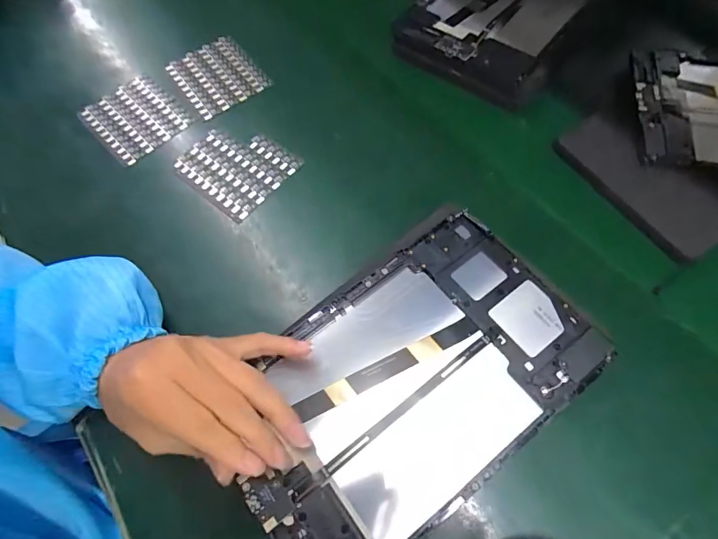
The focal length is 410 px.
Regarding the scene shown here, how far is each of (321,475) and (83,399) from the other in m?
0.154

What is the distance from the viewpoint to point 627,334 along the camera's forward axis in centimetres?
29.2

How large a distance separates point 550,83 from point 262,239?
12.29 inches

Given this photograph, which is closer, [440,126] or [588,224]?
[588,224]

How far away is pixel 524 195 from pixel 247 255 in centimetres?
24.8

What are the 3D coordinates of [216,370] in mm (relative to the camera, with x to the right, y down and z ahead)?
(-81, 58, 236)

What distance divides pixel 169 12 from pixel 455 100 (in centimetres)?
54.1

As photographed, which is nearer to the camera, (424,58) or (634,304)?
(634,304)

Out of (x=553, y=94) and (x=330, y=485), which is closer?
(x=330, y=485)

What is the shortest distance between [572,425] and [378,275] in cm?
16.3

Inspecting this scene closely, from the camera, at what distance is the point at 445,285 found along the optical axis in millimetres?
295

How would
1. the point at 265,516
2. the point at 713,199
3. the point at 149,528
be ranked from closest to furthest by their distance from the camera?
the point at 265,516
the point at 149,528
the point at 713,199

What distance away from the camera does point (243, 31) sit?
66.9cm

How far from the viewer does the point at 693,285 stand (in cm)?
31.6

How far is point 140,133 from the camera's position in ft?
1.357

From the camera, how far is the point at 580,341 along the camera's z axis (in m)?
0.270

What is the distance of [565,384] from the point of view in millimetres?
257

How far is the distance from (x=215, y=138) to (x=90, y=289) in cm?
19.0

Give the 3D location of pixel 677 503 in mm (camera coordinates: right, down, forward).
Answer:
(199, 146, 248)

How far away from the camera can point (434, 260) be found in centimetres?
30.2

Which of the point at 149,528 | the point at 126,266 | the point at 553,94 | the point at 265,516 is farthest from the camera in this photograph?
the point at 553,94

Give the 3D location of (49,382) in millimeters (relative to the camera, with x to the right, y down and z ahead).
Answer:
(-186, 68, 249)

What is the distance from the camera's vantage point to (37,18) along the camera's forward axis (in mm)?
550
